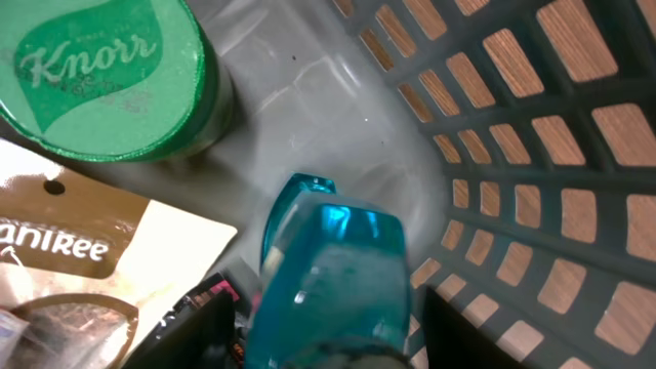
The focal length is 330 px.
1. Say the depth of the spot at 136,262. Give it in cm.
17.5 centimetres
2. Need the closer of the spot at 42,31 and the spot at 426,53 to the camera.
the spot at 42,31
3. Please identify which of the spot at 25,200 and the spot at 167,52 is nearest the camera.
the spot at 167,52
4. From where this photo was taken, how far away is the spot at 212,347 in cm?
7.3 centimetres
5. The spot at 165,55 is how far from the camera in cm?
10.5 centimetres
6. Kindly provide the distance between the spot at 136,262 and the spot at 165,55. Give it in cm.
11.9 centimetres
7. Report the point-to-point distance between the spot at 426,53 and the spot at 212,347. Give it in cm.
13.8 centimetres
